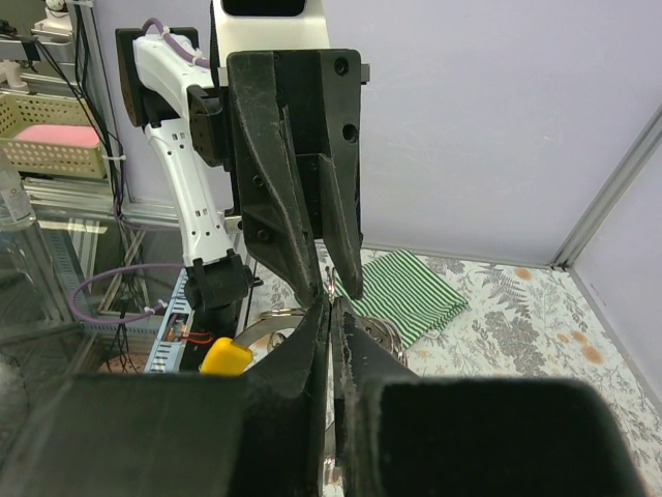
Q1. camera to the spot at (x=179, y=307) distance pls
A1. Approximately 67.4 centimeters

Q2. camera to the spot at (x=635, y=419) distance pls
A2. Approximately 65.6 centimeters

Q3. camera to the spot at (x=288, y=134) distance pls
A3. Approximately 18.6 centimeters

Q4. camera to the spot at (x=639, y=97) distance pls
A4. Approximately 72.8 centimeters

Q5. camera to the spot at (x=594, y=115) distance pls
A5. Approximately 75.0 centimeters

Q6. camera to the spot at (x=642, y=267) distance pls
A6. Approximately 77.1 centimeters

